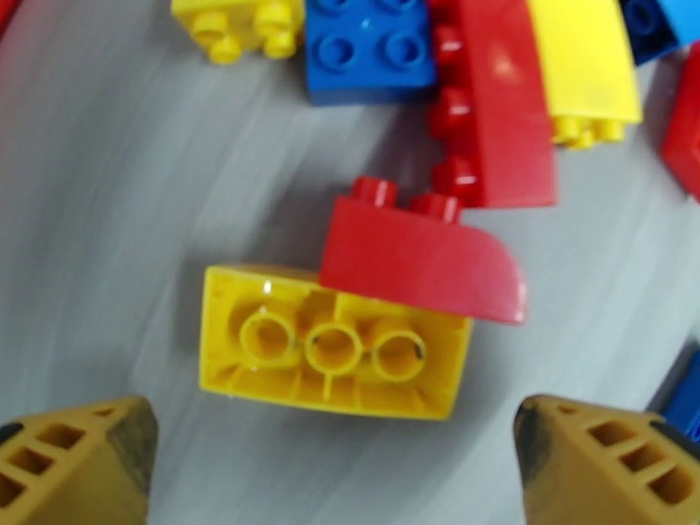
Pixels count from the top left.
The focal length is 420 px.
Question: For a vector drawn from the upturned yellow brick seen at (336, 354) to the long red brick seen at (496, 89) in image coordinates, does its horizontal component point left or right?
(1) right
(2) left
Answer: (1)

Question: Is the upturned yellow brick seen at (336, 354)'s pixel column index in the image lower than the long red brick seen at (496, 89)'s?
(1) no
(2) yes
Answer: (2)

